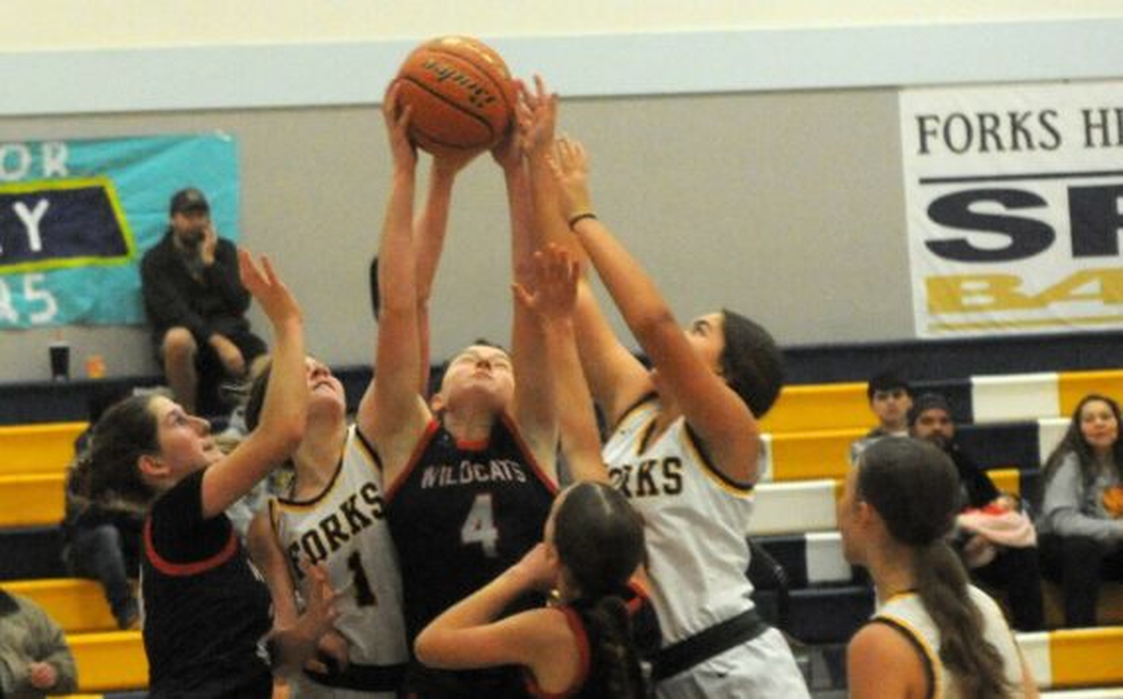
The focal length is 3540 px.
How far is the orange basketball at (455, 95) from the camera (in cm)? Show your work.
Opposite edges: (396, 95), (516, 95)
Real size ≈ 26.8 cm
Apparent size = 516 - 396 = 120 px
Depth = focal length × real size / apparent size = 3540 × 26.8 / 120 = 790.6 cm
